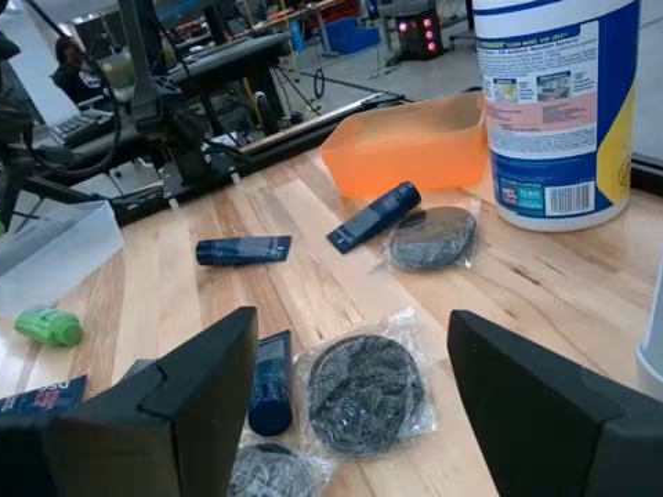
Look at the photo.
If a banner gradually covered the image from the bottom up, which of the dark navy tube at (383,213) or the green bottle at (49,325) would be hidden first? the green bottle
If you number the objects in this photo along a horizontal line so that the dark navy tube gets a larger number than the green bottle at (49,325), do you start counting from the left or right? left
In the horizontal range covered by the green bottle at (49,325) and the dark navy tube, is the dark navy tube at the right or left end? right
